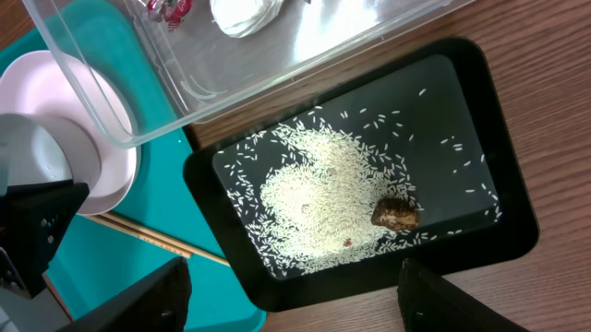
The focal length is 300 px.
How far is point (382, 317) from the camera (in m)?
0.333
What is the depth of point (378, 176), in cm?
28.5
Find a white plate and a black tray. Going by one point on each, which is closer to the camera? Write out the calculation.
White plate: at (38, 92), depth ≈ 34.3 cm
Black tray: at (444, 68), depth ≈ 24.7 cm
Depths: 24.7 < 34.3
Closer: black tray
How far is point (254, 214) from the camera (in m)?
0.329
